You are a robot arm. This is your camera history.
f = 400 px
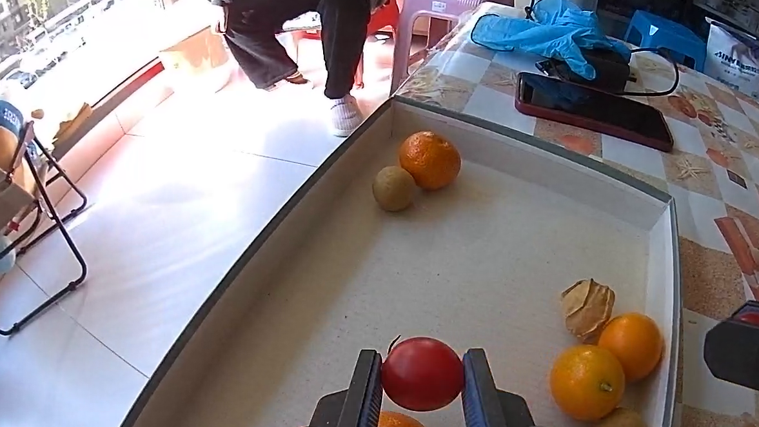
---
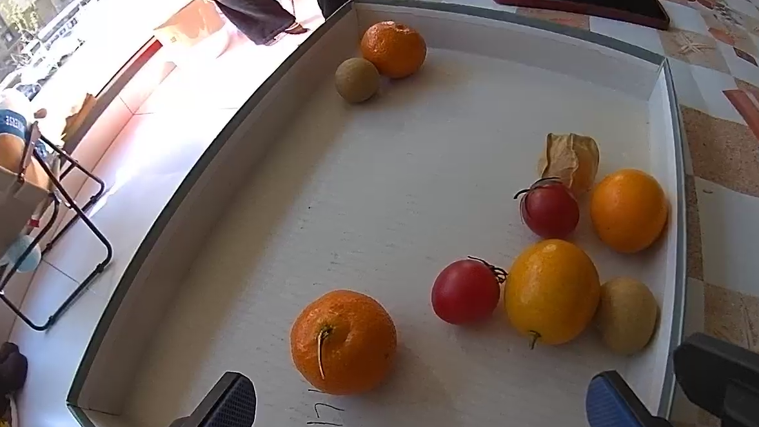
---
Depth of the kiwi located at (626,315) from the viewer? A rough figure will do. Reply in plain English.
Around 12 cm.
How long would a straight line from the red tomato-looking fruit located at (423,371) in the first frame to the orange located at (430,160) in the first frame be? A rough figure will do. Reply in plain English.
Roughly 15 cm.
